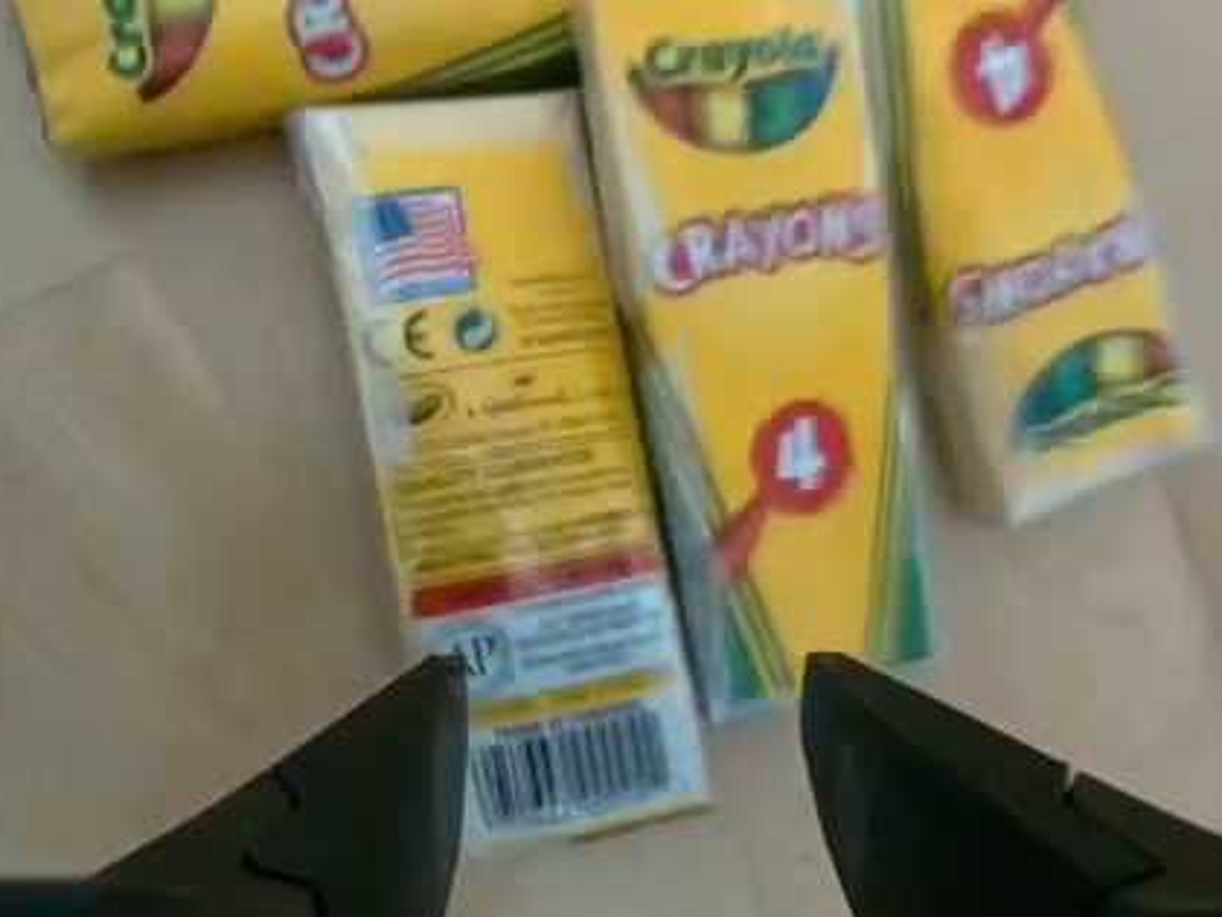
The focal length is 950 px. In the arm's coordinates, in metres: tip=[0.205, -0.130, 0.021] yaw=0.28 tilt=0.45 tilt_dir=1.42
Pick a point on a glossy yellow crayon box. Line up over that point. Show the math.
Glossy yellow crayon box: at (723, 77)
Where the gripper would land: (606, 677)
Gap right in the image ~ 0.014 m
Gap up in the image ~ 0.076 m
Image right, in the arm's axes = (cos(yaw), sin(yaw)) = (cos(0.28), sin(0.28)) = (0.961, 0.276)
Image up, in the arm's axes = (-sin(yaw), cos(yaw)) = (-0.276, 0.961)
Move = gap right * image right + gap up * image up = 0.014 * (0.961, 0.276) + 0.076 * (-0.276, 0.961) = (-0.008, 0.077) m
Target = tip + move = (0.205, -0.130) + (-0.008, 0.077) = (0.197, -0.053) m
Distance to move = sqrt((-0.008)**2 + 0.077**2) = 0.077 m
Lined up to begin with (within 0.02 m)? 0.077 >= 0.02, so no
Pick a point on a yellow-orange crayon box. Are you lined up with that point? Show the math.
Yellow-orange crayon box: at (161, 71)
Where the gripper would land: (606, 677)
Gap right in the image ~ -0.055 m
Gap up in the image ~ 0.071 m
Image right, in the arm's axes = (cos(yaw), sin(yaw)) = (cos(0.28), sin(0.28)) = (0.961, 0.276)
Image up, in the arm's axes = (-sin(yaw), cos(yaw)) = (-0.276, 0.961)
Move = gap right * image right + gap up * image up = -0.055 * (0.961, 0.276) + 0.071 * (-0.276, 0.961) = (-0.072, 0.053) m
Target = tip + move = (0.205, -0.130) + (-0.072, 0.053) = (0.133, -0.077) m
Distance to move = sqrt((-0.072)**2 + 0.053**2) = 0.089 m
Lined up (within 0.02 m)? 0.089 >= 0.02, so no
